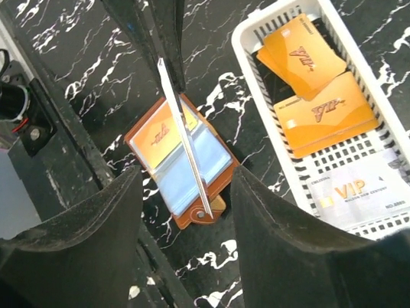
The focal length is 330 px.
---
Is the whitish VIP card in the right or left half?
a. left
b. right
b. right
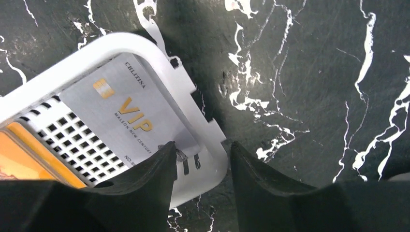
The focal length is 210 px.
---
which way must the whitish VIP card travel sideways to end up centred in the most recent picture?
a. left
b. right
b. right
